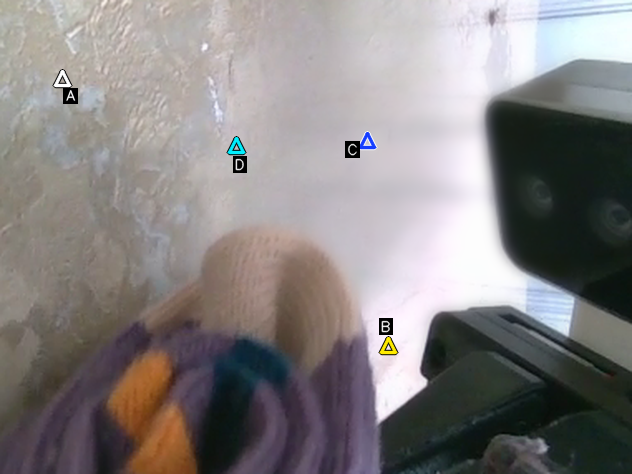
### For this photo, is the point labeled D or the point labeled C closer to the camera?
the point labeled D

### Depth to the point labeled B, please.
26.3 centimeters

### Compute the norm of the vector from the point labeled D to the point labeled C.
8.6 centimeters

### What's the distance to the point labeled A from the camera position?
9.7 centimeters

